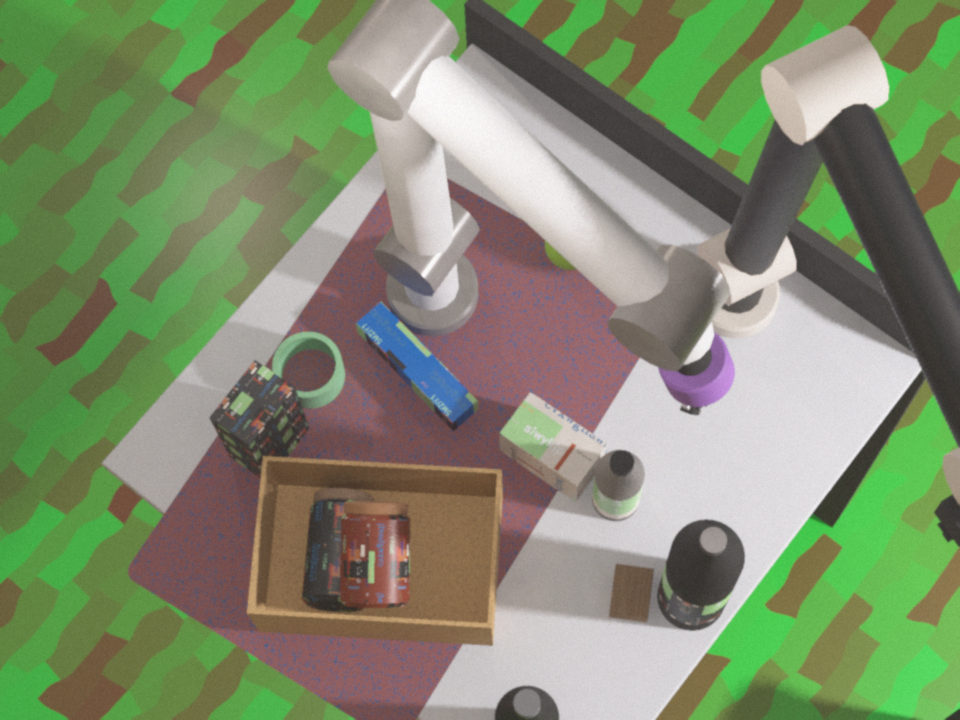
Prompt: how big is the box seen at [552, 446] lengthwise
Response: 0.4 ft.

